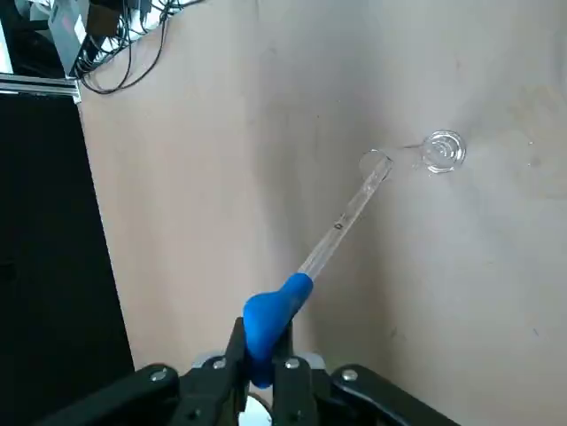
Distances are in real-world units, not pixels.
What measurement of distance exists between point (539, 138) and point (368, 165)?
228 mm

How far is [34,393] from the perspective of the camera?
1078mm

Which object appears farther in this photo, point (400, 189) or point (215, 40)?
point (215, 40)

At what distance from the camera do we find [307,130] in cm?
62.0

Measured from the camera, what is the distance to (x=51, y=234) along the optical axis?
111.5 centimetres

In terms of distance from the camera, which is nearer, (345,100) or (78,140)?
(345,100)

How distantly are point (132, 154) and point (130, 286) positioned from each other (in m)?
0.470

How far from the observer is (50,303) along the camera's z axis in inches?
43.65

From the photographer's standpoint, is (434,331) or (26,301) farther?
(26,301)

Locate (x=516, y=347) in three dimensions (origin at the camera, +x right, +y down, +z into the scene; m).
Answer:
(0.325, 0.186, 0.478)

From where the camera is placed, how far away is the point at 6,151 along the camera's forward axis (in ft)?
3.357

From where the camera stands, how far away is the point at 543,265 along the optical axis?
17.31 inches

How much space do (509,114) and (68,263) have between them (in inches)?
50.49

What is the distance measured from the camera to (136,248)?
43.49 inches

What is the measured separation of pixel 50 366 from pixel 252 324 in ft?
4.299

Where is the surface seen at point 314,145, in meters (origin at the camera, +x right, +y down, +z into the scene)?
(0.053, -0.125, 0.618)

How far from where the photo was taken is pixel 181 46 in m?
0.787

